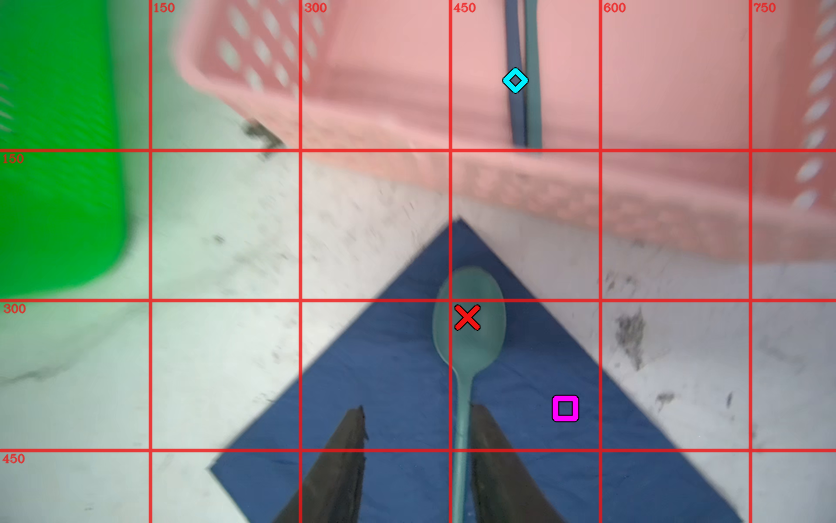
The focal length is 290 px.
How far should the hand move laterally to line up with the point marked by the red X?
Maybe 3.0cm right.
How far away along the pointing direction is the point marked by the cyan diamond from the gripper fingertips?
14.4cm.
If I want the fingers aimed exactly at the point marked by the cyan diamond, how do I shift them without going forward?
That's 6.6cm right and 9.5cm up.
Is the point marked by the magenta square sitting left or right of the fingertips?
It's right for the point marked by the magenta square.
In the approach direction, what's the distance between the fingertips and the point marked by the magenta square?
4.4cm forward.
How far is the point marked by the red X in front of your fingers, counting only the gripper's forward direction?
The point marked by the red X is 6.1cm ahead.
